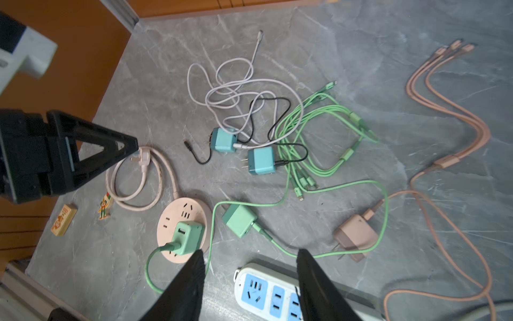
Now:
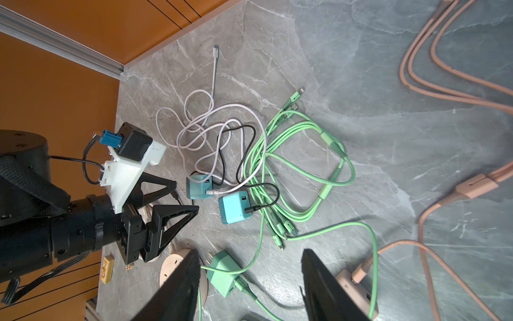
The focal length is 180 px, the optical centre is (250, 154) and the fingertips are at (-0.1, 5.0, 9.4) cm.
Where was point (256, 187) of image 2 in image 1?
[287, 146]
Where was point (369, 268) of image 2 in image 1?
[377, 210]
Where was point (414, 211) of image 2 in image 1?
[406, 176]
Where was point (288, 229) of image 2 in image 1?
[310, 182]
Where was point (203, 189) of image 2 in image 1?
[232, 141]
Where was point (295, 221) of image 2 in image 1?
[318, 176]
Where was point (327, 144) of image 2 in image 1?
[356, 120]
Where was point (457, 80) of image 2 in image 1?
[439, 100]
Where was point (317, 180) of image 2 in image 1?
[341, 146]
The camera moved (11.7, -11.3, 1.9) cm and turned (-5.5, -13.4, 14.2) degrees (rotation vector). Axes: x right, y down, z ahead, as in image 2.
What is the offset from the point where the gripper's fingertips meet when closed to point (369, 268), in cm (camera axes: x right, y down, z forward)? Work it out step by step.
Same point in image 1: (377, 210)
Lens distortion: small
Corrected for the turn = (377, 210) rotated by (5.5, 13.4, -14.2) degrees = (461, 157)
Disparity in y = 157 − 268 = -111 px
Pixels from centre = 157 − 154 = 3 px
Depth = (focal length × move down − pixels from centre × move ahead) / disparity = (180 × (-11.3) − 3 × 1.9) / (-111) = (-2034 − 5.7) / (-111) = -2039.7 / (-111) = 18.4 cm
Right of the camera ≈ 12.2 cm
Down from the camera ≈ 10.9 cm
Offset = (right, down, depth) − fingertips = (12.2, 10.9, 18.4) − (-0.1, 5.0, 9.4) = (12.3, 5.9, 9.0) cm
Would the fingertips close on that exact spot? no
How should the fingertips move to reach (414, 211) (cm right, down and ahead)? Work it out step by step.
Same point in image 1: (406, 176)
Lens distortion: small
Corrected for the turn = (406, 176) rotated by (5.5, 13.4, -14.2) degrees = (500, 106)
Disparity in y = 106 − 211 = -105 px
Pixels from centre = 106 − 154 = -48 px
Depth = (focal length × move down − pixels from centre × move ahead) / disparity = (180 × (-11.3) − (-48) × 1.9) / (-105) = (-2034 − (-91.2)) / (-105) = -1942.8 / (-105) = 18.5 cm
Right of the camera ≈ 16.8 cm
Down from the camera ≈ 5.5 cm
Offset = (right, down, depth) − fingertips = (16.8, 5.5, 18.5) − (-0.1, 5.0, 9.4) = (16.9, 0.5, 9.1) cm
Would the fingertips close on that exact spot? no
